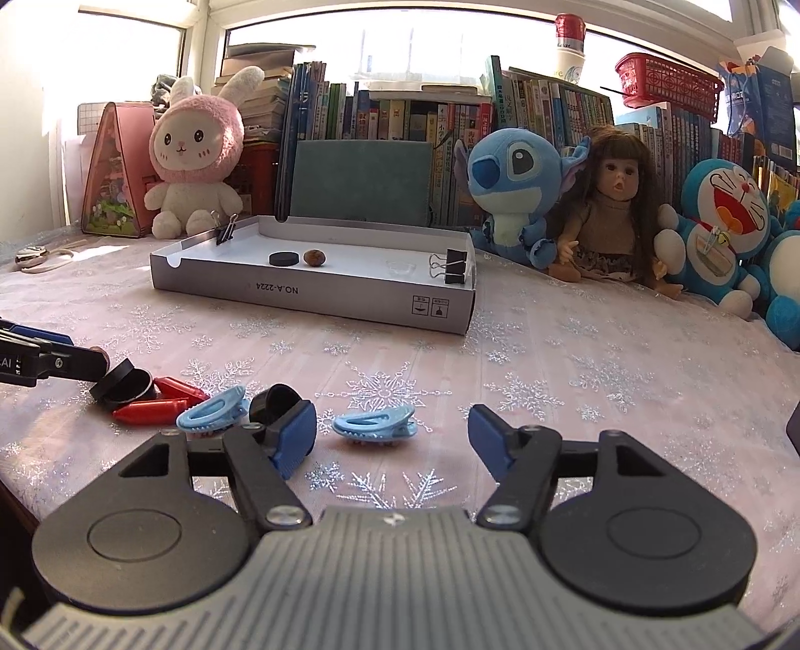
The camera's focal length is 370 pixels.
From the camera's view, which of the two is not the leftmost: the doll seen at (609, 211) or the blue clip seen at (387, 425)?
The doll.
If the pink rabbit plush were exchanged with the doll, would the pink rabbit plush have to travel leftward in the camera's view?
No.
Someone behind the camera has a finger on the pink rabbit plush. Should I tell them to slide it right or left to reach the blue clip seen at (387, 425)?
Right.
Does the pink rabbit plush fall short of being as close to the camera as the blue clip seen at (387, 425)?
Yes.
